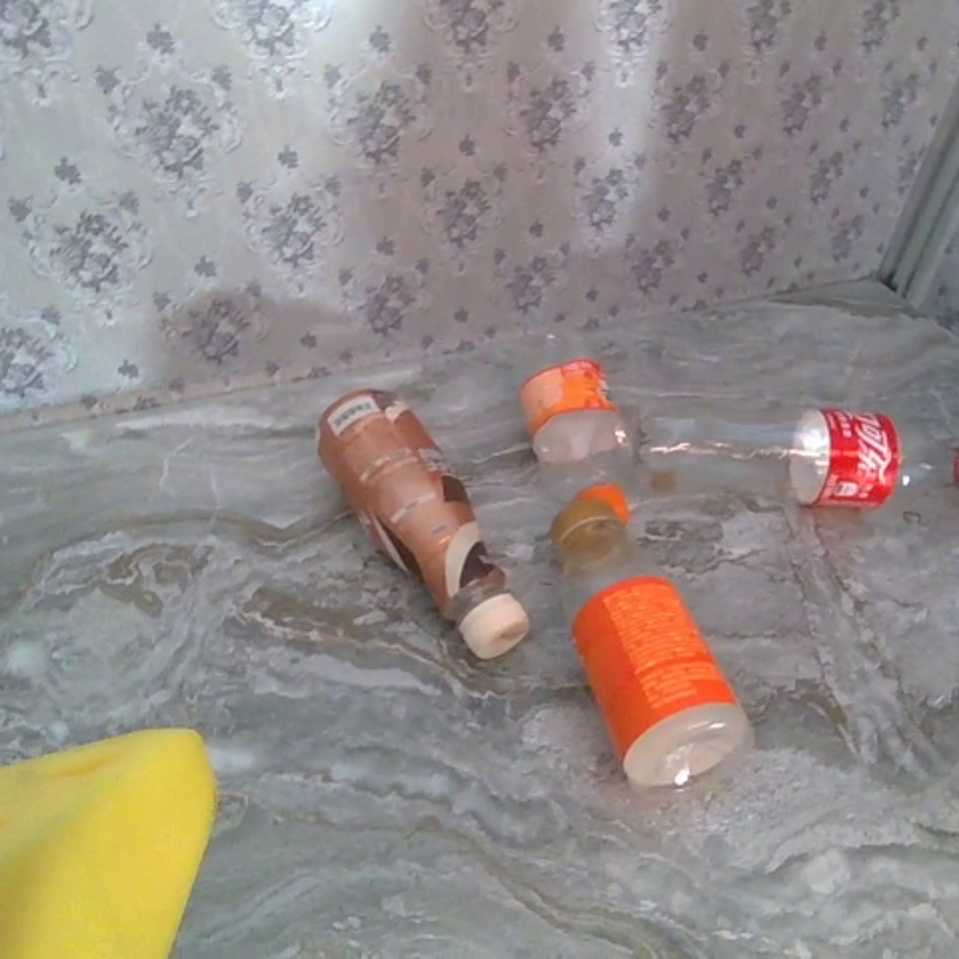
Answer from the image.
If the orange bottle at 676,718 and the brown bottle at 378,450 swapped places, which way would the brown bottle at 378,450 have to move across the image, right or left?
Right.

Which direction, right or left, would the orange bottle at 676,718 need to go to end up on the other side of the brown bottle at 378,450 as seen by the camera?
Left.

